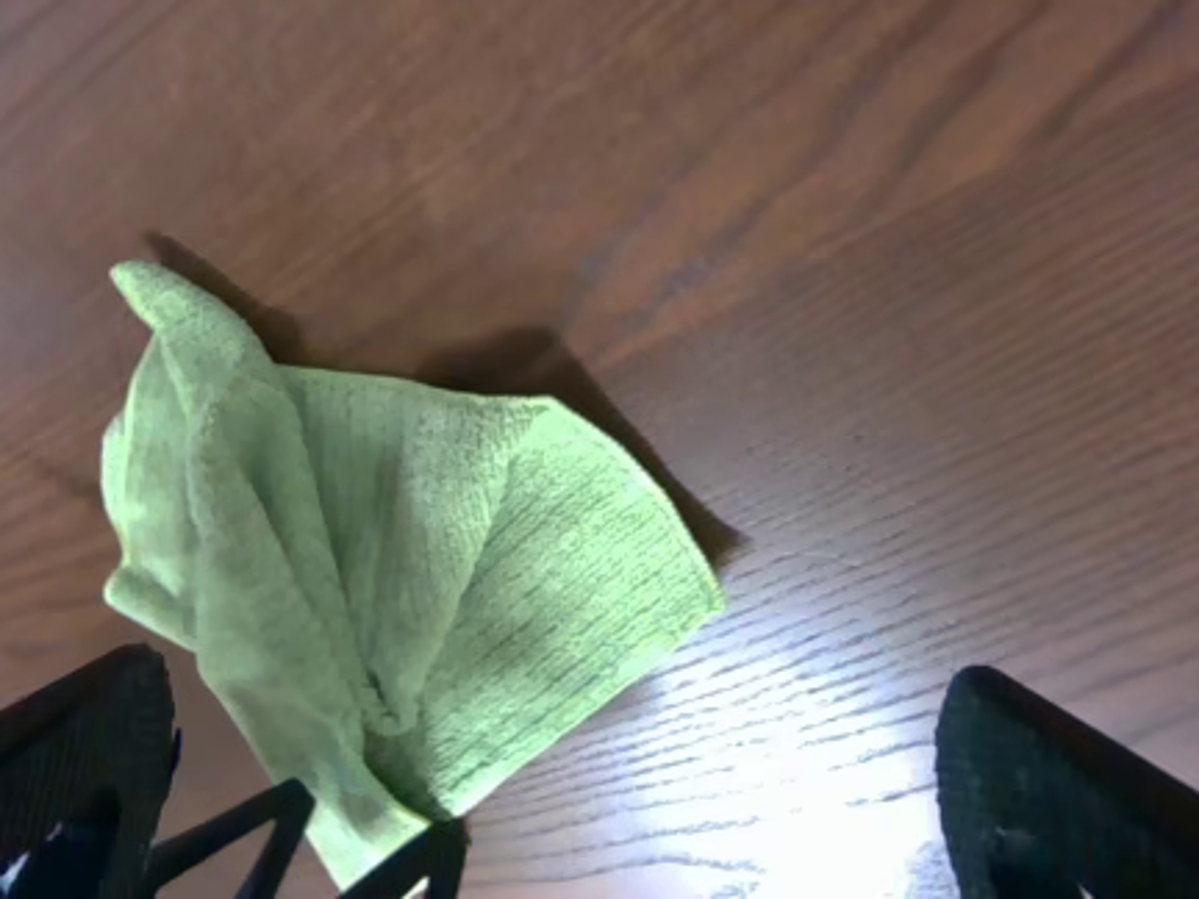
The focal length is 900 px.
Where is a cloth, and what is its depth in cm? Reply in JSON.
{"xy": [414, 564], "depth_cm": 30.9}
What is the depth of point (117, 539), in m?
0.400
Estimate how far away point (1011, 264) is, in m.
0.243
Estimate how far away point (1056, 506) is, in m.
0.250
